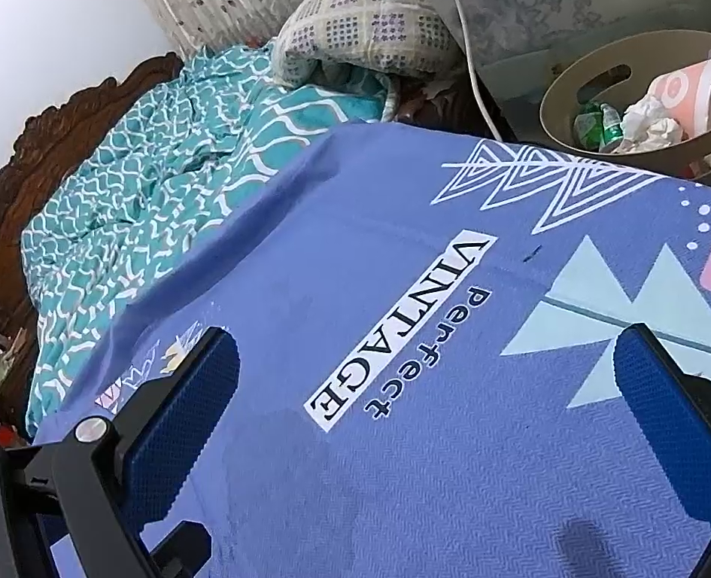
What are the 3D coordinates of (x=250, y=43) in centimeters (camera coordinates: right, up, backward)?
(-51.8, 109.7, -188.5)

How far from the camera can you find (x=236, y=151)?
99.4 centimetres

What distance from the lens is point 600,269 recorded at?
23.3 centimetres

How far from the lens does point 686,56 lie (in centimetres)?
34.2

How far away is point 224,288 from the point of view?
553 millimetres

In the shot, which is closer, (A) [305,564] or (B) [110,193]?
(A) [305,564]

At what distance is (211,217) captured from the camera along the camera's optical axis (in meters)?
0.73

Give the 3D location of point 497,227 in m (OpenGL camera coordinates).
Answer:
(0.099, 0.042, -0.313)

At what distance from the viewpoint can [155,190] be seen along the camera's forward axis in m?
1.26

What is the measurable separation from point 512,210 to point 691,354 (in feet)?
0.57

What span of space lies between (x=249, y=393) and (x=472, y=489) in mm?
211

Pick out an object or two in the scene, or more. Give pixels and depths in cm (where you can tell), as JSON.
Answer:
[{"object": "paper cup", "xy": [691, 86], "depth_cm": 26.9}, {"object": "blue-clothed table", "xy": [465, 402], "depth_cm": 24.0}, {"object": "green bottle", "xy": [597, 123]}]

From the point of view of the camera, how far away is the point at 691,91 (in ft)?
0.88

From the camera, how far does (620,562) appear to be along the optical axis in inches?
5.50

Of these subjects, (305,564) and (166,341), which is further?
(166,341)

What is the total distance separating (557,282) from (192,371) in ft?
0.70

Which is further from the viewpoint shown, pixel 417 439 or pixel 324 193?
pixel 324 193

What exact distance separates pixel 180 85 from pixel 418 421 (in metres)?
2.32
